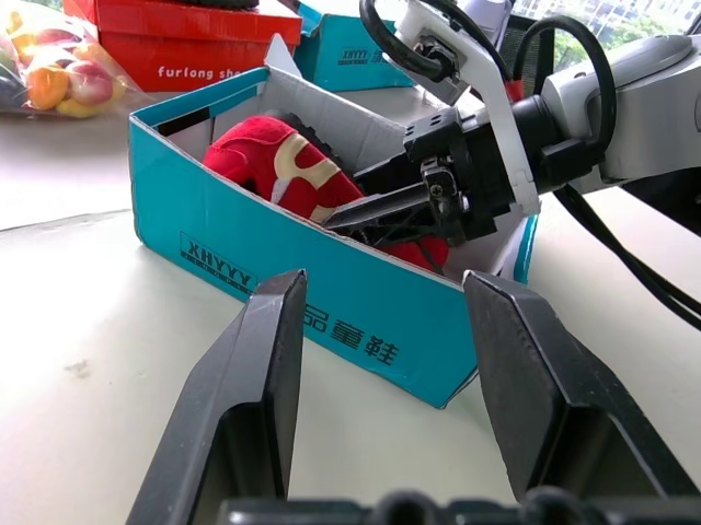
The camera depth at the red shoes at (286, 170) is 8.6 inches.
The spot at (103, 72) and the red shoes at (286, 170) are 7.2 inches apart.
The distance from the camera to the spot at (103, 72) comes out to 11.7 inches.
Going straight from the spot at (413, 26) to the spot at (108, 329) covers 7.6 inches.
